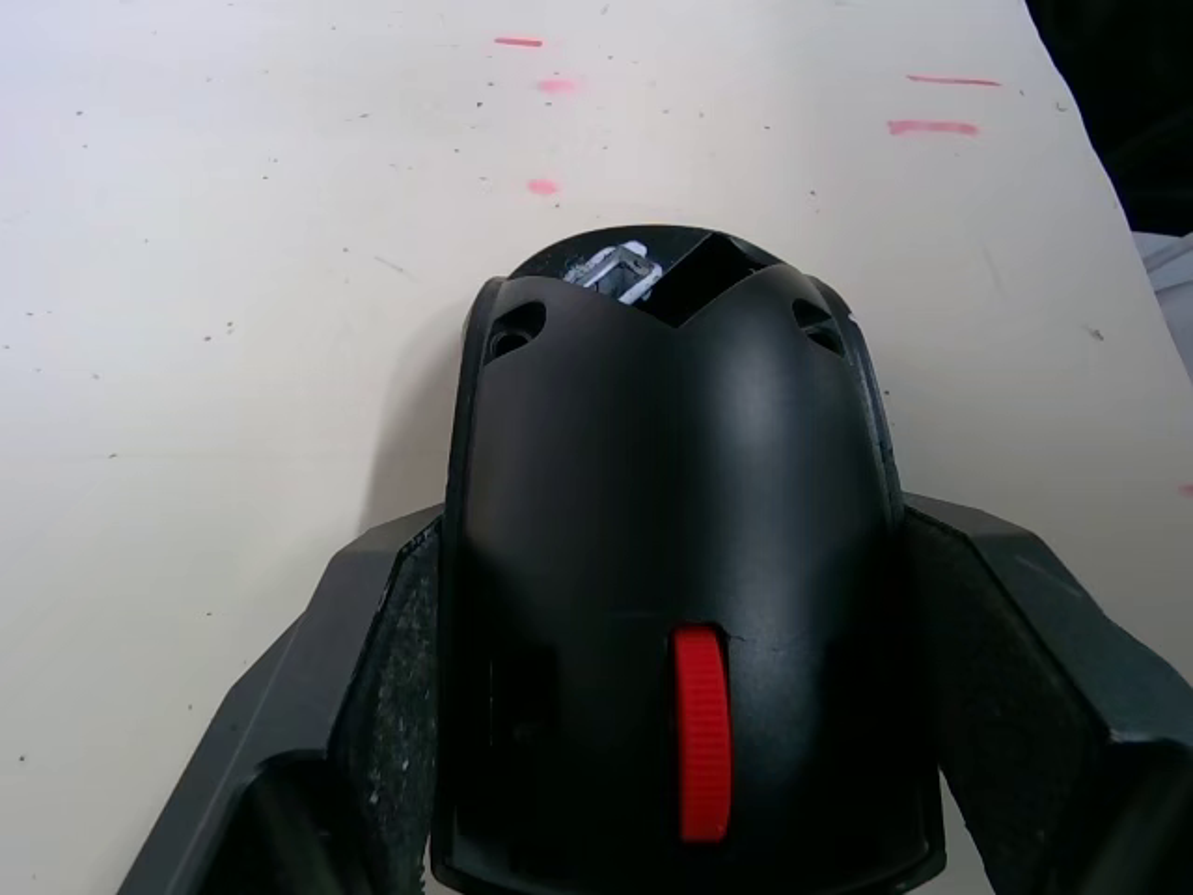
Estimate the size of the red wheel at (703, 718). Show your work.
True size ≈ 2.0 cm
Edge pixels: (700, 626), (708, 841)
Size in pixels = √((708 − 700)² + (841 − 626)²) = 215 px
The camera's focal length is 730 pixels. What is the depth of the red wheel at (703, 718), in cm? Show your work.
Distance = focal length × true size ÷ size in pixels = 730 × 2.0 ÷ 215 = 6.8 cm
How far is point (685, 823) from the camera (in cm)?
6.8
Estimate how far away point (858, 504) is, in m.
0.09
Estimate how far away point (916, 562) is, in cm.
8.6
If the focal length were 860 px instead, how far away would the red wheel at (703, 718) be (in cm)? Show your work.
Distance = focal length × true size ÷ size in pixels = 860 × 2.0 ÷ 215 = 8.0 cm
